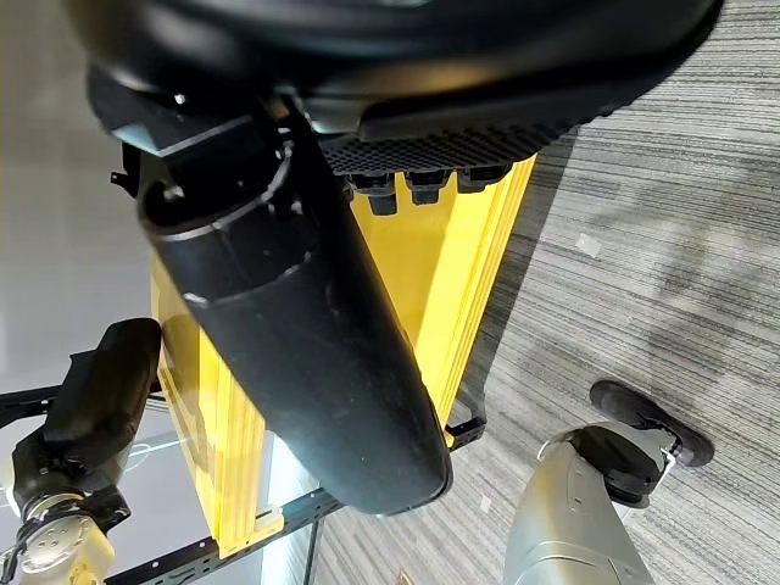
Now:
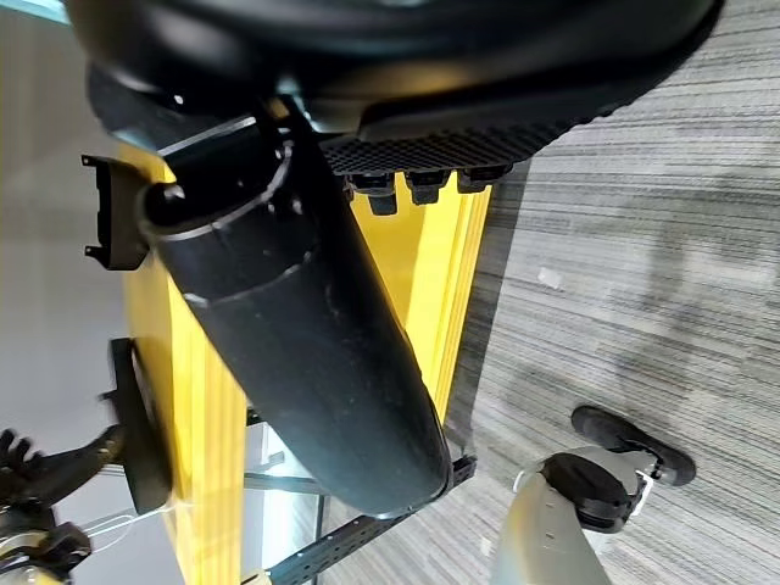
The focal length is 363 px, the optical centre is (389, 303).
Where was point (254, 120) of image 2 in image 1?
on the gripper
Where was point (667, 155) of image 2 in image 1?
[739, 118]
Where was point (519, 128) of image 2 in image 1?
on the gripper
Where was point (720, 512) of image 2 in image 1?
[731, 496]
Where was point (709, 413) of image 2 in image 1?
[738, 399]
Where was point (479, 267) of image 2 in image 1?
[512, 229]
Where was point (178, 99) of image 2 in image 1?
on the gripper
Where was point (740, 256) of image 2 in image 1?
out of view
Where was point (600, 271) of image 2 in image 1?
[644, 242]
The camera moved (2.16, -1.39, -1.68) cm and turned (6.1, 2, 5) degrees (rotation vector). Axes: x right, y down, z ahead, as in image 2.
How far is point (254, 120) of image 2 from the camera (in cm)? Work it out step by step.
In image 1: it moves with the camera, so can't triangulate
Estimated depth ≈ 5.1 cm
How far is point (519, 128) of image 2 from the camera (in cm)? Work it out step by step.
In image 1: it moves with the camera, so can't triangulate
Estimated depth ≈ 6.3 cm
